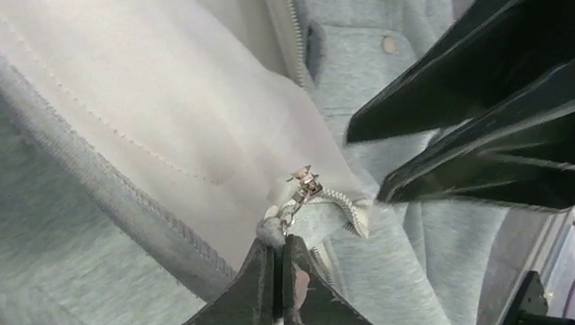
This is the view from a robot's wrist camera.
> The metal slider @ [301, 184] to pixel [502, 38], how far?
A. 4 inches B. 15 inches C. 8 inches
A. 4 inches
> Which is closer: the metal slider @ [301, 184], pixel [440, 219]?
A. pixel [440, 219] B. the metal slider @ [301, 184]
B. the metal slider @ [301, 184]
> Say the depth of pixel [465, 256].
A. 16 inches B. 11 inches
A. 16 inches
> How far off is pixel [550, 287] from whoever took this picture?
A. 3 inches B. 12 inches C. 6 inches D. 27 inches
D. 27 inches
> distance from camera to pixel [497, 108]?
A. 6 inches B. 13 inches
A. 6 inches
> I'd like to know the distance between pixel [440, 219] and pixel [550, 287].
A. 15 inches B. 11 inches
A. 15 inches
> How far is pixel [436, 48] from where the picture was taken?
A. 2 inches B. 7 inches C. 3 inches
B. 7 inches
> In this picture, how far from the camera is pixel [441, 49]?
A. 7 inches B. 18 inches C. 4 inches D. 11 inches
A. 7 inches
